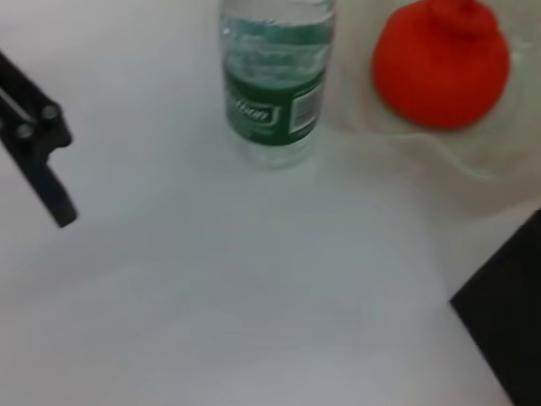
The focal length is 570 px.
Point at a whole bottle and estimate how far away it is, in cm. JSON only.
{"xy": [275, 41], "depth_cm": 27.3}
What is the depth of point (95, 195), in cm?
36.0
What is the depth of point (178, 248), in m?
0.344
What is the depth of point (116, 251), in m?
0.343
